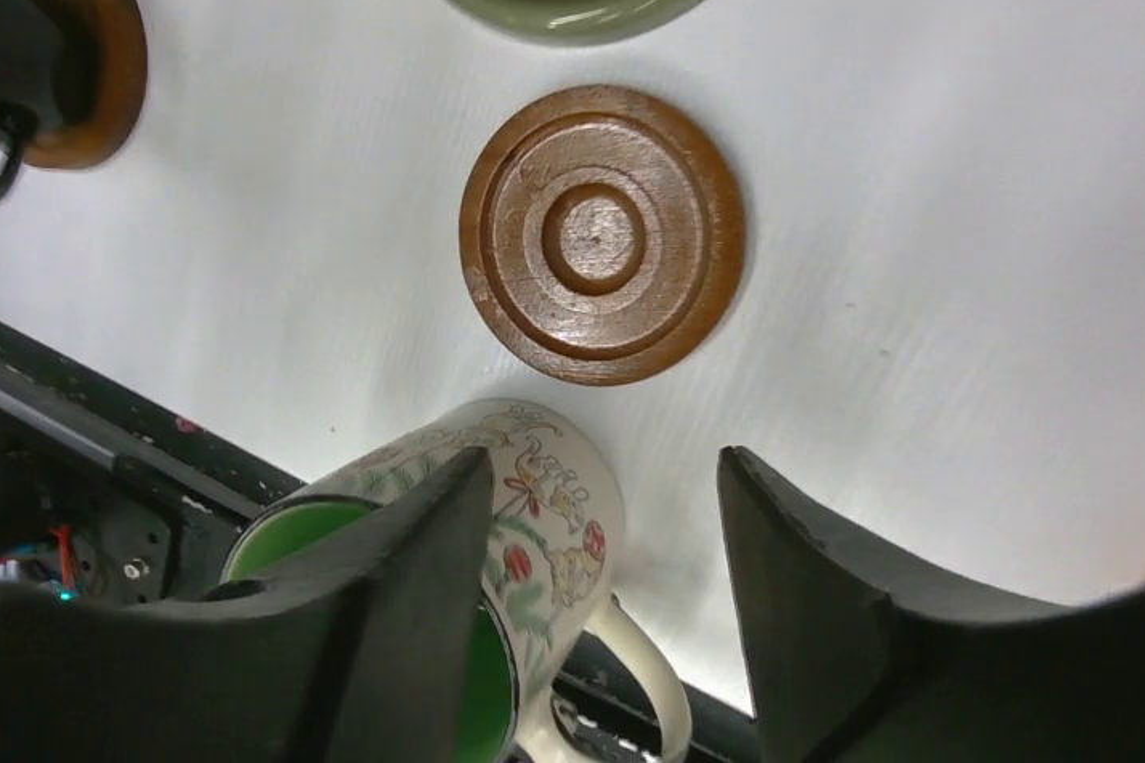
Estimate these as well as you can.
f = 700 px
For my depth test, please say which of the mug handle located at (611, 625) and the green-lined mug located at (555, 542) is the farther object.
mug handle

I'm curious how wide the brown saucer located at (602, 233) is. (Unit: mm) Just the number.
107

Roughly how far is the mug handle located at (611, 625) from the green-lined mug located at (555, 542) in the actual scene in mm? Just the number.
55

